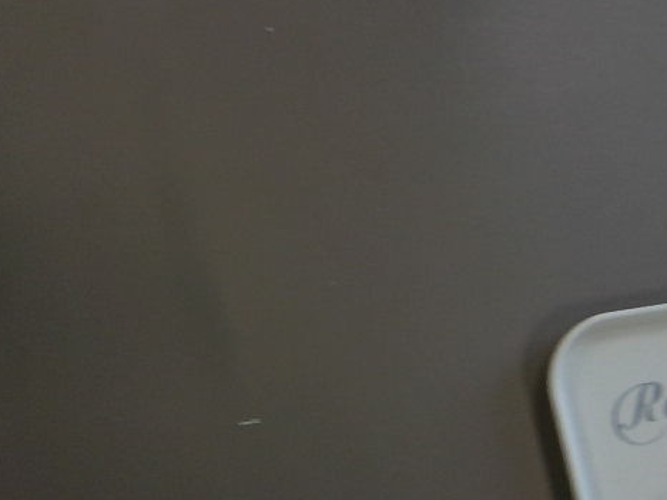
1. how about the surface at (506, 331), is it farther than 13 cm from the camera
yes
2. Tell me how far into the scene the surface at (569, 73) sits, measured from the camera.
34.2 cm
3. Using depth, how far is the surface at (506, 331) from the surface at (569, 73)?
13.7 cm
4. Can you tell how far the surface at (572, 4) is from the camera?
34.7 cm
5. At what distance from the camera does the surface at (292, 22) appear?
35.8 cm
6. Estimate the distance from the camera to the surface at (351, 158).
34.5 cm
